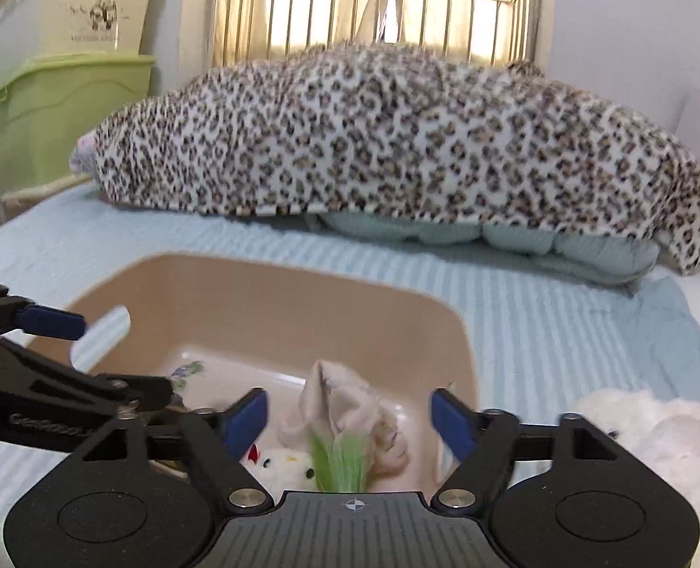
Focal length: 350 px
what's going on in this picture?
a black gripper with blue tips is held over a bed, in front of a tan tub with a few soft-looking things in it.
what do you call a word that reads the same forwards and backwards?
a palindrome
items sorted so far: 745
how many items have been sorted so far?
745 items
Tell me the distance from the viewpoint to the bedspread @ (570, 322). Report lengths in centimetres. Roughly is fine.
45
Determine whether the point @ (342, 407) or the leopard blanket @ (380, 137) is closer to the camera.
point @ (342, 407)
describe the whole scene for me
it's a bedroom with a bed covered in a light blue striped sheet and a big leopard print blanket heaped toward the back. a tan tub sits on the bed with a few small things inside, and there's something white and fluffy off to the right. behind the bed are a curtained window and a light green bin, and black gripper parts fill the front.
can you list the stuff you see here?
a tan tub with a pinkish-beige bundle and something white inside, a leopard print blanket, a striped light blue sheet, a green bin, curtains, a fluffy white thing and a black gripper.
What's the depth to point (512, 41) in centimetres? Roughly is fine.
128
Please report the distance between the lens and the tan tub @ (262, 293). Report lengths in centimetres. Roughly is fine.
31
